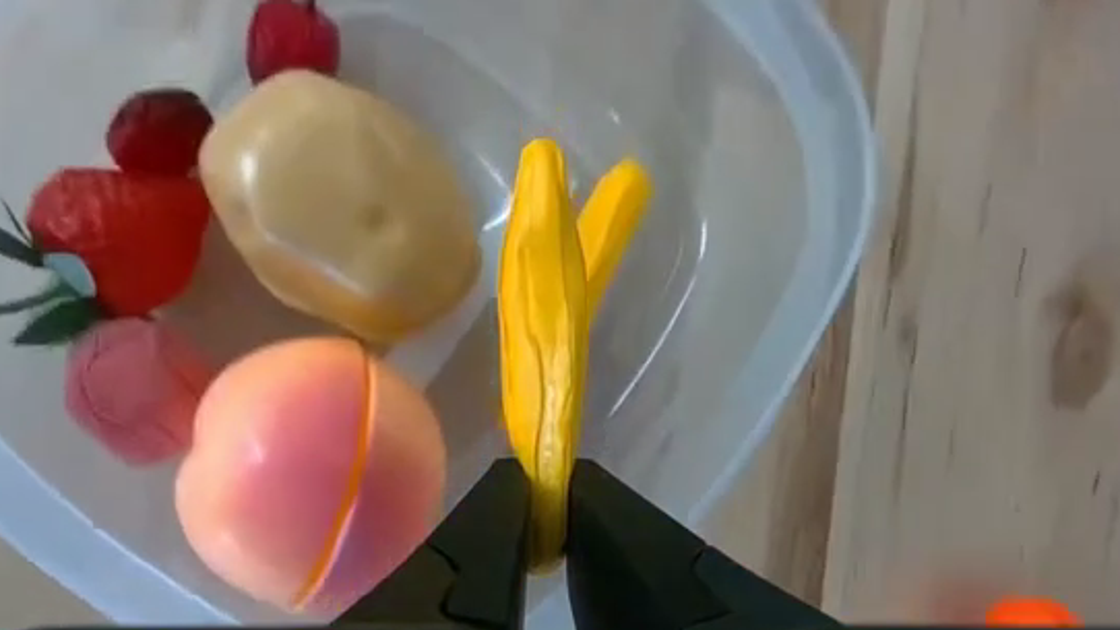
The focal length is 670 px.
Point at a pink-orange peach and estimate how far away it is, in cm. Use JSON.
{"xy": [313, 467], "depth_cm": 11.9}
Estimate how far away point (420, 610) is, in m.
0.060
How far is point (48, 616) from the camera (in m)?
0.161
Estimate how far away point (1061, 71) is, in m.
0.173
